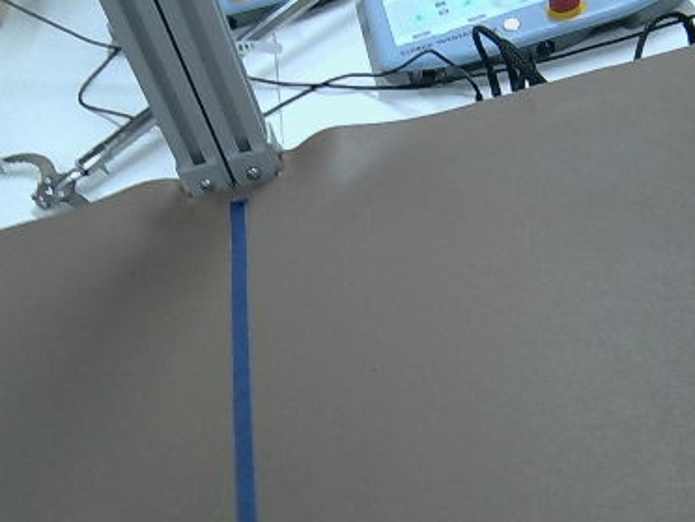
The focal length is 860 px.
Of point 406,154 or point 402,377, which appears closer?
point 402,377

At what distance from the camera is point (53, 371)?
1.706 feet

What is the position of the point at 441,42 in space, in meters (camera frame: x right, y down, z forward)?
(0.088, -0.202, 0.810)

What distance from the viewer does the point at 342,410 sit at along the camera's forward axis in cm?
44.4

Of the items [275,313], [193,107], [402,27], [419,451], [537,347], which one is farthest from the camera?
[402,27]

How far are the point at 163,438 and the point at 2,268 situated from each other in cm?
22.2

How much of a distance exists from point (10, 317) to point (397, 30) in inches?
18.50

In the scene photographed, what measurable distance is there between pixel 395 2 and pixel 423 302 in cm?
49.7

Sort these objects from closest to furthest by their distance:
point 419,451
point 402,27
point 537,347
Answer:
point 419,451 → point 537,347 → point 402,27

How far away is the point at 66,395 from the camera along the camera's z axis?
1.647 feet

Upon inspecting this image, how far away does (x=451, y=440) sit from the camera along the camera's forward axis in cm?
41.5

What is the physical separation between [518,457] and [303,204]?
9.49 inches

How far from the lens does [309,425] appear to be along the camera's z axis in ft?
1.45

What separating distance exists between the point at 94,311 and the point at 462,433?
25.9 cm

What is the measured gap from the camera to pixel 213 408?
46.7 centimetres

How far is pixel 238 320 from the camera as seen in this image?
51.0 cm

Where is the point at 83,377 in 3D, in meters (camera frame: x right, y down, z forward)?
(-0.156, 0.069, 0.510)

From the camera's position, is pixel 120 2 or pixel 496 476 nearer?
pixel 496 476

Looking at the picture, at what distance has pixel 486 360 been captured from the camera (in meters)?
0.44

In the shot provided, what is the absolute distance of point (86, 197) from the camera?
2.753 ft

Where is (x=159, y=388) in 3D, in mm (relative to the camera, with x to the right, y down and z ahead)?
(-107, 72, 488)

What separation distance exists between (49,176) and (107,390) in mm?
417

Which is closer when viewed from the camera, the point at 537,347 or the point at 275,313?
the point at 537,347
